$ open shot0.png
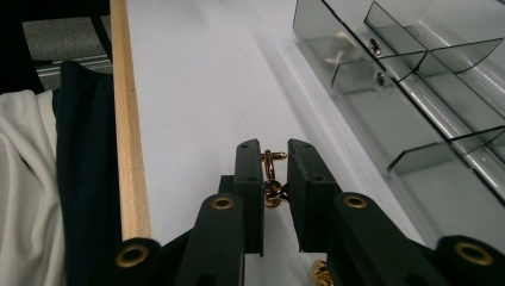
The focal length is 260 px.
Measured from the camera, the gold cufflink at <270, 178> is 9.4 centimetres away.
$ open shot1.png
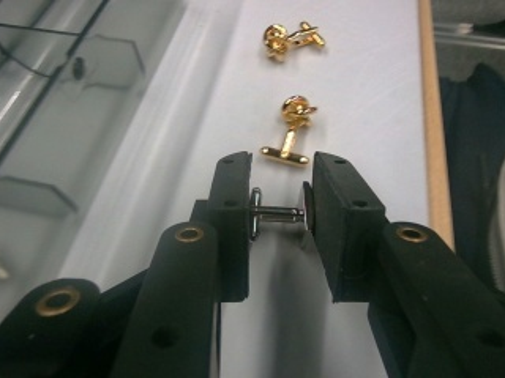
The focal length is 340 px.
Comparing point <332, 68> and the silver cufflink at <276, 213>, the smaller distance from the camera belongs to the silver cufflink at <276, 213>.
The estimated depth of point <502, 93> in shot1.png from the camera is 26.5 centimetres.
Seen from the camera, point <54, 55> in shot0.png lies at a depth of 119.2 centimetres.
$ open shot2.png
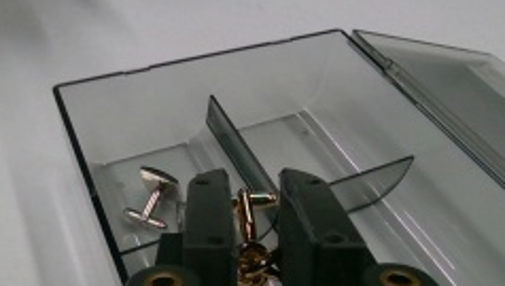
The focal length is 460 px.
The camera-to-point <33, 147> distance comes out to 19.4 centimetres.
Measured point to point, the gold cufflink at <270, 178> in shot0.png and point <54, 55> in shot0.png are 149.6 centimetres apart.
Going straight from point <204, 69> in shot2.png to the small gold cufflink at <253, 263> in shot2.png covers 10.6 centimetres.
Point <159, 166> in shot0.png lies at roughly 12.8 centimetres from the camera.
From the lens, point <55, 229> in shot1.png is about 11.4 centimetres away.
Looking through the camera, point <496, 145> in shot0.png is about 12.8 centimetres away.
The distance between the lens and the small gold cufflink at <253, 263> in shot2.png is 9.1 centimetres.
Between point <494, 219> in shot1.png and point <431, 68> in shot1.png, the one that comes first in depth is point <431, 68> in shot1.png.
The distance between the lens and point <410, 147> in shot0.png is 10.6 centimetres.
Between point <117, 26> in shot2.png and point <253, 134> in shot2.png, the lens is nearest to point <253, 134> in shot2.png.
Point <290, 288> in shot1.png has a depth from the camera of 10.4 centimetres.
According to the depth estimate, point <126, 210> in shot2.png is 16.9 centimetres from the camera.
